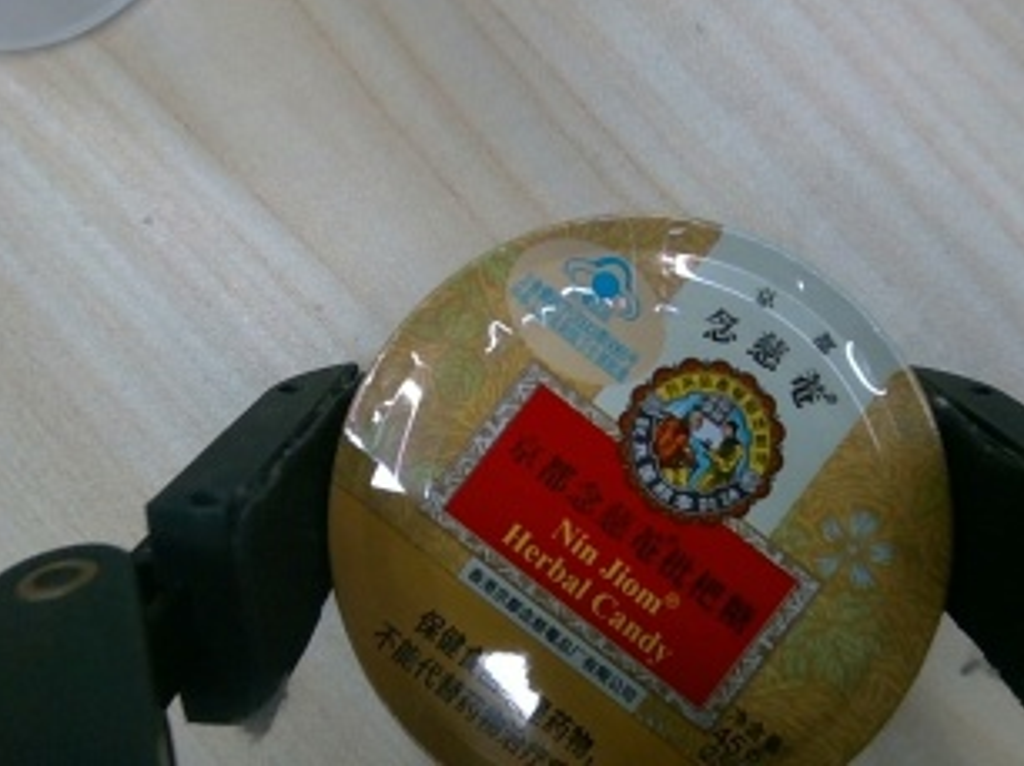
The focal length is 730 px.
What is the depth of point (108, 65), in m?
0.11
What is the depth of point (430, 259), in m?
0.10
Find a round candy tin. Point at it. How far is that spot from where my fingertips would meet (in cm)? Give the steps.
Where the fingertips would meet: at (618, 406), depth: about 11.2 cm
Round candy tin: at (644, 513), depth: about 7.1 cm
Forward = object depth - fingertip depth = 7.1 - 11.2 = -4.1 cm
Right of the fingertips: about -0.1 cm
Down from the fingertips: about 0.8 cm
Distance = sqrt(forward^2 + right^2 + down^2) = sqrt((-4.1)^2 + (-0.1)^2 + 0.8^2) = 4.2 cm
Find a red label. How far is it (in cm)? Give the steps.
Location: (664, 580)
Edge pixels: (492, 445), (748, 644)
Size in pixels = sqrt((748 - 492)^2 + (644 - 445)^2) = 324 px
Real size: about 3.2 cm
Depth = focal length * real size / size in pixels = 730 * 3.2 / 324 = 7.2 cm
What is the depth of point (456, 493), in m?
0.07
